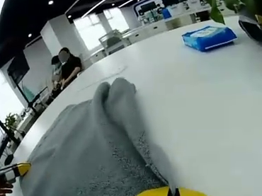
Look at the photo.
Input: Roughly how much farther back than the blue packet located at (208, 37) is the point at (47, 66)? Tell me briefly.
Output: 352.2 cm, approximately.
Input: Roughly how much farther back than the point at (257, 153) is the point at (99, 120)? Tell me briefly.
Output: 16.5 cm, approximately.
Input: Roughly how much farther back than the point at (237, 126) is the point at (118, 90)? Tell me briefly.
Output: 17.5 cm, approximately.
